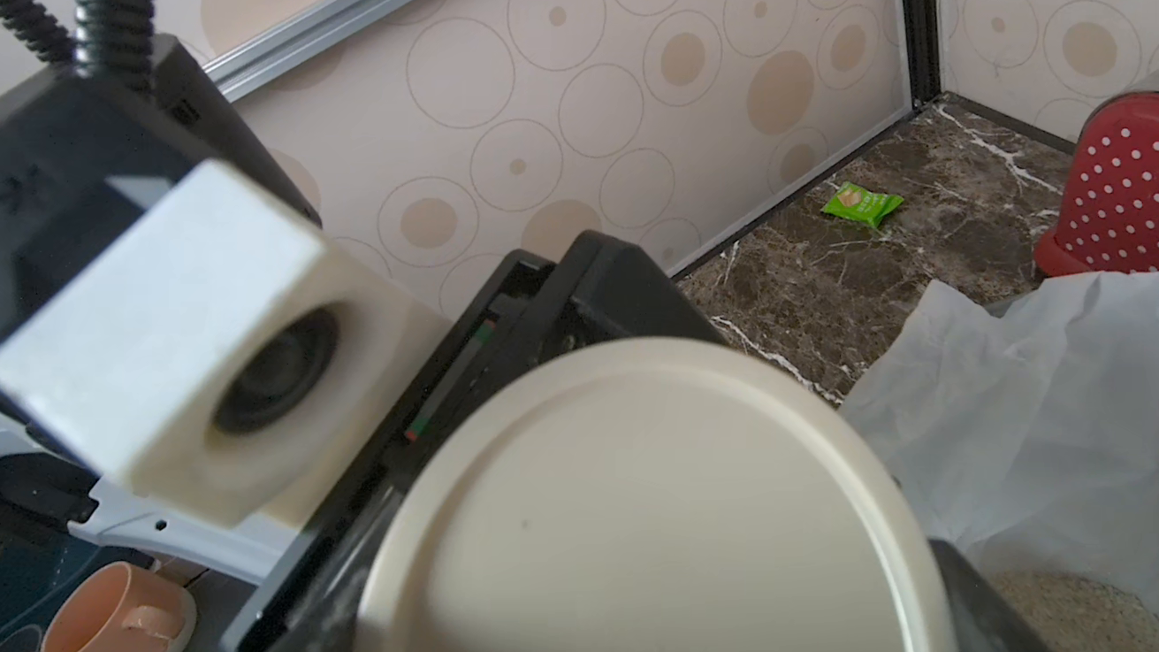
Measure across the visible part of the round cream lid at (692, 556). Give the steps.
Real size ≈ 7.6 cm
Opposite edges: (377, 556), (931, 556)
Size in the image = 931 - 377 = 554 px
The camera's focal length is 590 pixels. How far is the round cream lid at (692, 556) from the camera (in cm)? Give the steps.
Distance = focal length * real size / size in the image = 590 * 7.6 / 554 = 8.1 cm
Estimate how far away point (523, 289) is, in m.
0.153
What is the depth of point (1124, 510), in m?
0.284
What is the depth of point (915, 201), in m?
0.705
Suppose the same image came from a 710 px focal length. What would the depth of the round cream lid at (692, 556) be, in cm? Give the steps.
Distance = focal length * real size / size in the image = 710 * 7.6 / 554 = 9.7 cm
